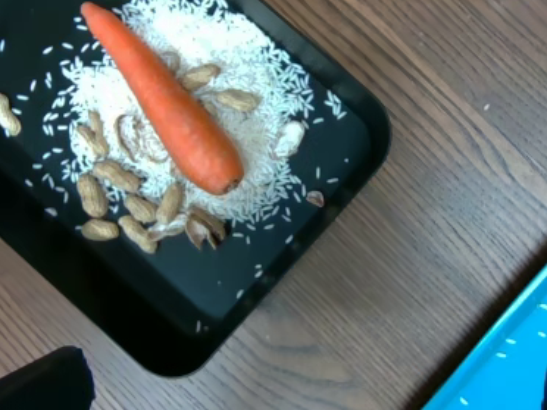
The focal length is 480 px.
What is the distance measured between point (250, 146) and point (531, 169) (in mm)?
155

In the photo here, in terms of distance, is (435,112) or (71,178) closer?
(435,112)

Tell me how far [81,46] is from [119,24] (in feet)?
0.109

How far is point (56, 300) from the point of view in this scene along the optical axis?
0.311 metres

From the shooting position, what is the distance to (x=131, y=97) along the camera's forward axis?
0.282 metres

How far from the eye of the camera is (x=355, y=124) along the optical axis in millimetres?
264

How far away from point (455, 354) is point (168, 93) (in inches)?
8.42

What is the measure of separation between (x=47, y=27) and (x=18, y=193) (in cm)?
10.0

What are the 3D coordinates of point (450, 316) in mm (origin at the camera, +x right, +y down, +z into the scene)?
(102, 64, 264)

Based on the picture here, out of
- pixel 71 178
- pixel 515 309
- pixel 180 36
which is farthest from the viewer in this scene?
pixel 71 178

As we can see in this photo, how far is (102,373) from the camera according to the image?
1.019 feet

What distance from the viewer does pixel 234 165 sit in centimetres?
24.6

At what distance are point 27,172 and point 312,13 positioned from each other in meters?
0.195

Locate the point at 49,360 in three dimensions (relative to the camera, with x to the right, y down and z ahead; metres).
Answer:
(-0.039, 0.028, 0.088)

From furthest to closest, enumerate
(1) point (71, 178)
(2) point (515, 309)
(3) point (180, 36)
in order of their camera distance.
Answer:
(1) point (71, 178) → (3) point (180, 36) → (2) point (515, 309)

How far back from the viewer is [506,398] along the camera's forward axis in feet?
0.846

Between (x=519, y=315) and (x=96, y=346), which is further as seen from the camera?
(x=96, y=346)

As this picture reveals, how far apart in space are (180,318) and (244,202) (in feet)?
0.270

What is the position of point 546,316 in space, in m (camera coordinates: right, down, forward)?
(0.151, 0.062, 0.249)

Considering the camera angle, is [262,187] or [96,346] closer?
[262,187]

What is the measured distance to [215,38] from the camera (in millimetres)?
270

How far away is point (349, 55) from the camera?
26.3 centimetres

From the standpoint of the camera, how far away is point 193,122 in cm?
24.5
